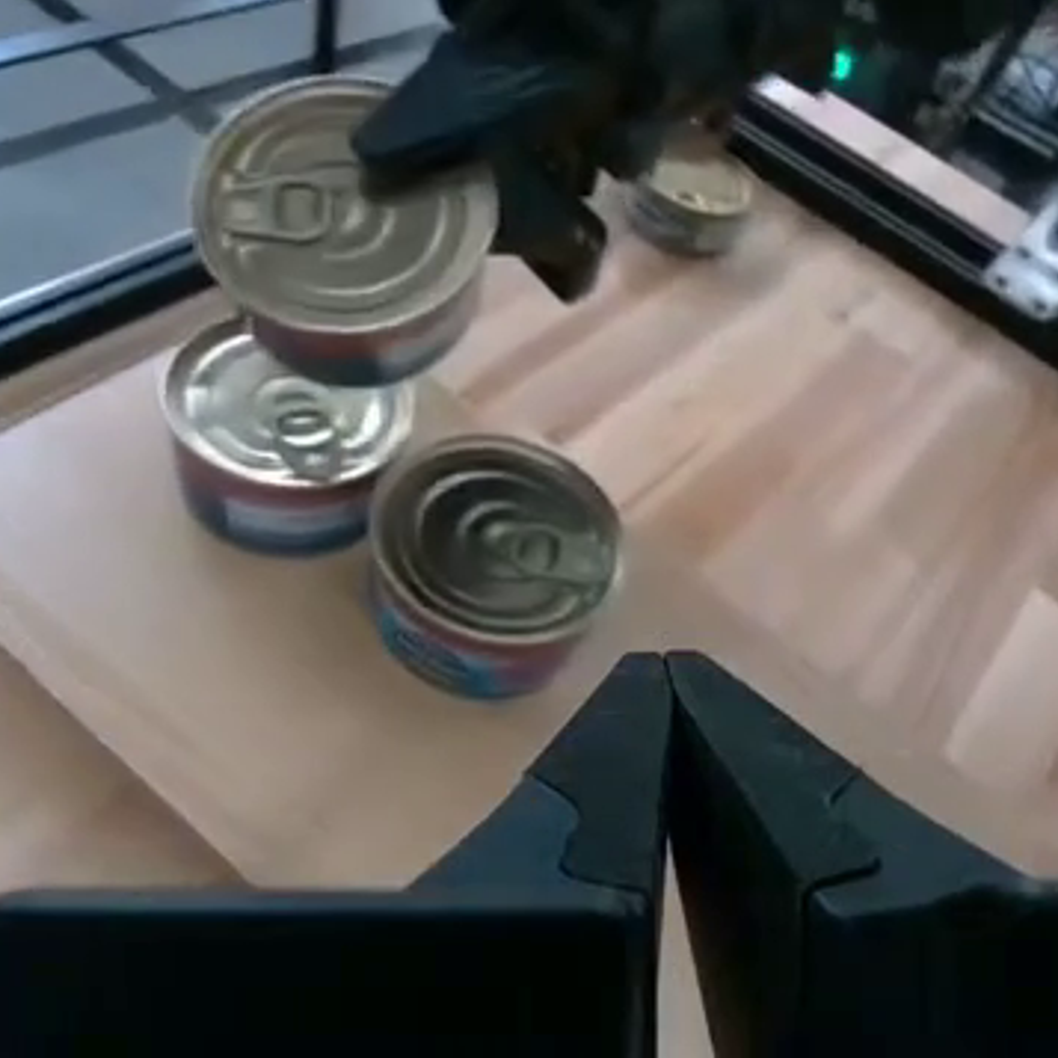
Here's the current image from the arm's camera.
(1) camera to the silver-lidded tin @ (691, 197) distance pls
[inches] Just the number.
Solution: 23.8
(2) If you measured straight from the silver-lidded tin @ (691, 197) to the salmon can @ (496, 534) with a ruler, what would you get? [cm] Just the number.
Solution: 36.8
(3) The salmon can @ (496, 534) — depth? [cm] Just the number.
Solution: 31.9
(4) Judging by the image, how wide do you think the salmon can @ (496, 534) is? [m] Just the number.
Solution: 0.081
